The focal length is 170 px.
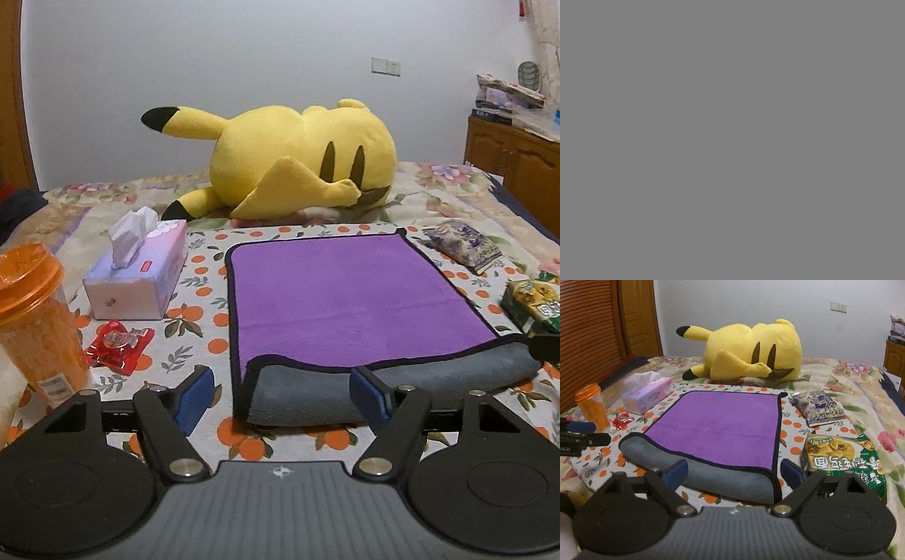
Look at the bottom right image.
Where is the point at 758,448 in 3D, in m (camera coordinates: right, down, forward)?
(0.045, 0.051, 0.292)

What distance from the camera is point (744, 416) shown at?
0.383m

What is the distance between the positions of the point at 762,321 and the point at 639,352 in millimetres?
1323

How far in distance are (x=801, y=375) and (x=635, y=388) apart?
608mm

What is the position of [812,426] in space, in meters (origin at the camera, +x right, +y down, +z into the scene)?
(0.177, 0.013, 0.337)

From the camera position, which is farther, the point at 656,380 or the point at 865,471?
the point at 656,380

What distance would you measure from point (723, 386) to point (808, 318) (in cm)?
130.3

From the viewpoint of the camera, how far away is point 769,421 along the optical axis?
358 mm

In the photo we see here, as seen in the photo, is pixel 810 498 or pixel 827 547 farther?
pixel 810 498

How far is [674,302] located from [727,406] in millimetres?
1808

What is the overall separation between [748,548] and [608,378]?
3.167ft

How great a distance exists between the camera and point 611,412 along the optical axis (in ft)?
1.527

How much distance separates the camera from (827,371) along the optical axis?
675 mm

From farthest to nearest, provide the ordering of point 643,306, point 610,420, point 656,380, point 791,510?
point 643,306, point 656,380, point 610,420, point 791,510

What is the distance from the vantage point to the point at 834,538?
0.034 m

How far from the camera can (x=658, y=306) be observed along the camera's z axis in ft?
5.022

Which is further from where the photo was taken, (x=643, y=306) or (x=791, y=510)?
(x=643, y=306)

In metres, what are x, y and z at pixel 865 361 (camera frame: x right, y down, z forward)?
(1.351, -0.607, 1.203)

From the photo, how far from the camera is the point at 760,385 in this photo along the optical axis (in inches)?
23.67

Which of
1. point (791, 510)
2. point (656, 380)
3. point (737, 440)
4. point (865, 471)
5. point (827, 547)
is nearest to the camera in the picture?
point (827, 547)

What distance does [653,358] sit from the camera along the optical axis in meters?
0.969

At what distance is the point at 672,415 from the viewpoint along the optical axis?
402 millimetres

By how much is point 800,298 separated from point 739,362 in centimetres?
127.6
